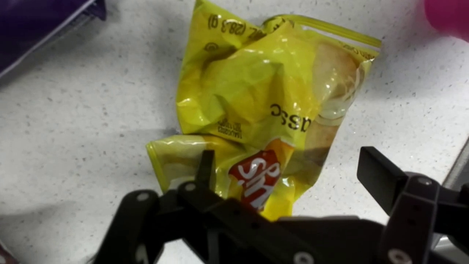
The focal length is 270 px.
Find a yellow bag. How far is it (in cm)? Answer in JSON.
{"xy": [253, 87], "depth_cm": 13.2}
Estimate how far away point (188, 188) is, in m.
0.11
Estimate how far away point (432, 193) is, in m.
0.11
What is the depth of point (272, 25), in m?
0.14
